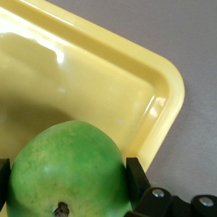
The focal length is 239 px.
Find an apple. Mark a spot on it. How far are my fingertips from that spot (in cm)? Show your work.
Where the fingertips would meet: at (68, 166), depth ≈ 16.4 cm
Apple: at (65, 175), depth ≈ 12.4 cm
Ahead = object depth - fingertip depth = 12.4 - 16.4 = -4.0 cm
Right of the fingertips ≈ 0.1 cm
Down from the fingertips ≈ -1.0 cm
Total distance = √(ahead² + right² + down²) = √((-4.0)² + 0.1² + (-1.0)²) = 4.1 cm
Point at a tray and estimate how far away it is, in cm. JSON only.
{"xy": [71, 72], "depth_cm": 26.5}
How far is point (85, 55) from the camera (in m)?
0.26
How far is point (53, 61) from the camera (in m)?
0.27
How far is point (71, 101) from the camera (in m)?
0.26
